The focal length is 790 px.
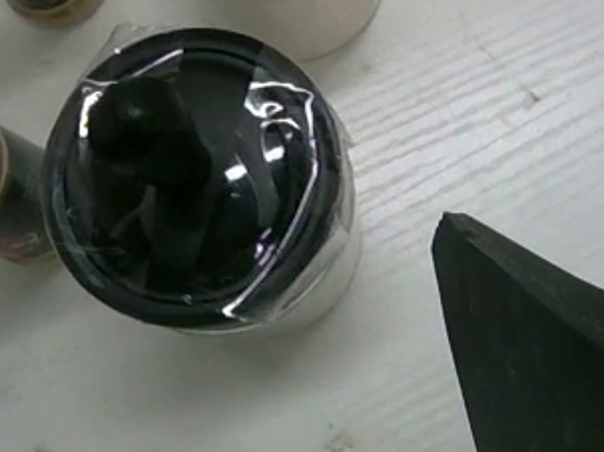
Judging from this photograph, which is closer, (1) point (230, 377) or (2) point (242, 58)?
(2) point (242, 58)

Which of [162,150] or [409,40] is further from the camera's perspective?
[409,40]

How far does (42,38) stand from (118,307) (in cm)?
16.5

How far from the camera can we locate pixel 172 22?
0.903 feet

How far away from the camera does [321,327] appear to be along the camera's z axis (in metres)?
0.26

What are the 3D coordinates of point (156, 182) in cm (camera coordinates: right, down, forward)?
(-2.5, -0.8, 13.4)

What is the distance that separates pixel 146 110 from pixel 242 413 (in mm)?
157

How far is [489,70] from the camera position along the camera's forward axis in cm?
26.3

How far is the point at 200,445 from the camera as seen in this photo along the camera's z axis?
10.02 inches

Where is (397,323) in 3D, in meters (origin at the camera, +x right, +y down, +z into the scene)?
(0.029, 0.030, 0.255)

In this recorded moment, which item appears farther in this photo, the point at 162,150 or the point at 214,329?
the point at 214,329

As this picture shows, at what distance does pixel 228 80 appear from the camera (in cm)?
15.4

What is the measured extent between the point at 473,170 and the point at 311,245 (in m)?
0.12

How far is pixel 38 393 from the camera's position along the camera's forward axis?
26.1cm

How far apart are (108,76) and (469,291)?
0.08 meters

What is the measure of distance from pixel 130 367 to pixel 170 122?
157 mm

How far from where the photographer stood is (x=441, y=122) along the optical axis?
26.2cm

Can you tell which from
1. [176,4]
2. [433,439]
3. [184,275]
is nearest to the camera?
[184,275]

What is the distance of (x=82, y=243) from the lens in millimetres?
153

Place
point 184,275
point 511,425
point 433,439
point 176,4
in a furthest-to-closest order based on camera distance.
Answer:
point 176,4, point 433,439, point 184,275, point 511,425

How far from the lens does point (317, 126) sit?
0.15m

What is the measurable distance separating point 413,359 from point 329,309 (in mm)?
30

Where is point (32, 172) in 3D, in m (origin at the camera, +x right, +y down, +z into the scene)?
(-0.078, -0.015, 0.220)
